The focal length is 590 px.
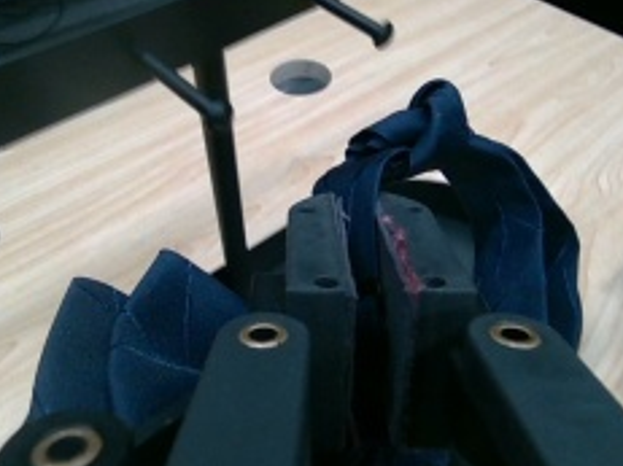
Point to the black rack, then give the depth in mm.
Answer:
(66, 47), 153 mm

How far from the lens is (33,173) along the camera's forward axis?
0.40m

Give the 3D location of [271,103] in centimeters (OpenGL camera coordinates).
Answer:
(-3.1, 10.0, -45.0)

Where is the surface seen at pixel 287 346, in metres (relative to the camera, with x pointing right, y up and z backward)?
(-0.003, -0.013, -0.068)

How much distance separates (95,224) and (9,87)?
233 millimetres

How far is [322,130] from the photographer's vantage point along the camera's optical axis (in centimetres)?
42.9

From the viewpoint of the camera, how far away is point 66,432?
5.8cm

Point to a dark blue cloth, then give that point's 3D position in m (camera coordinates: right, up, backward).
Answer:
(489, 176), at (0.038, 0.012, -0.127)

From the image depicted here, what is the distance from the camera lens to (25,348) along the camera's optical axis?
314mm

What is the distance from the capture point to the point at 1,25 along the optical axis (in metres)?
1.69

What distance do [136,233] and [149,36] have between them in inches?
8.46

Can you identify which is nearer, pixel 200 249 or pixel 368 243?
pixel 368 243

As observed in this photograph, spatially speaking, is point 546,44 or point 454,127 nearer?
point 454,127

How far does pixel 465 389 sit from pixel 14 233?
359 millimetres

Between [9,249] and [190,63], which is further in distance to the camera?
[9,249]

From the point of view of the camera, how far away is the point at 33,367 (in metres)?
0.31

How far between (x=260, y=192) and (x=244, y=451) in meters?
0.34

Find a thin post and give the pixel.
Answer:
(222, 162)

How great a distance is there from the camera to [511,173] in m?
0.12

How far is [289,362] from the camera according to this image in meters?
0.07
